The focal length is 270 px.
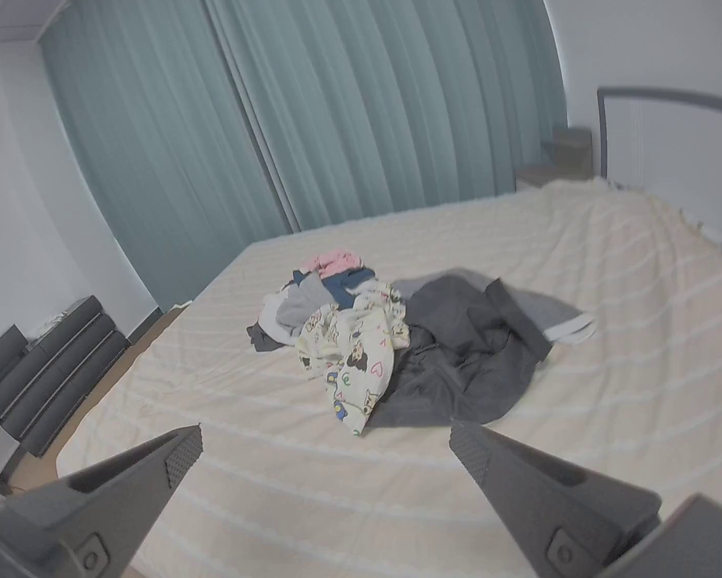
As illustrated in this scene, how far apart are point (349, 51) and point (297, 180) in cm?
76.1

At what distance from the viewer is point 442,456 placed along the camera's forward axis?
343 mm

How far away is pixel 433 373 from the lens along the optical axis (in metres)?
0.42

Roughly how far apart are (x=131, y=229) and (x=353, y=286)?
2121mm

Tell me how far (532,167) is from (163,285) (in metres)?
2.88

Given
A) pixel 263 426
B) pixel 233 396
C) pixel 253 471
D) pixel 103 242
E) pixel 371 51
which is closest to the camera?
pixel 253 471

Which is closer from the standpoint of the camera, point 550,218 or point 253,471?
point 253,471

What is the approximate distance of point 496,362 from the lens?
406 mm

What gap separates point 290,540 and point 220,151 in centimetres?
179.7

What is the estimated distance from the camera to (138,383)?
2.062 ft

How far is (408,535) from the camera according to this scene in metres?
0.26

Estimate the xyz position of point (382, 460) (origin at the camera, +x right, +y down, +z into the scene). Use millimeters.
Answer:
(39, 253, 358)

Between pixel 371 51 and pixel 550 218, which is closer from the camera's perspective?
pixel 550 218

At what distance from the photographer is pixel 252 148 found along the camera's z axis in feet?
4.45

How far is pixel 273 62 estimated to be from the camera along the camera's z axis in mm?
1110

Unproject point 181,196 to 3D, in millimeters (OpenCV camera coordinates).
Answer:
(-1233, -662, 1546)

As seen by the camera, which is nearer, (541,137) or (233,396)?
(233,396)

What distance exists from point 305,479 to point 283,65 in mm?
1702

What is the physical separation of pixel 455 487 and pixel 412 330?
0.26 metres

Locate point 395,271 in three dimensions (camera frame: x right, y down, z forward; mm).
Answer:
(106, -54, 820)

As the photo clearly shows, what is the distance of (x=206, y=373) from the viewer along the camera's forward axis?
61.1 centimetres

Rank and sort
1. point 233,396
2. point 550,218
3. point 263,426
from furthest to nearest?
point 550,218 → point 233,396 → point 263,426

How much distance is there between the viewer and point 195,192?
1532 millimetres
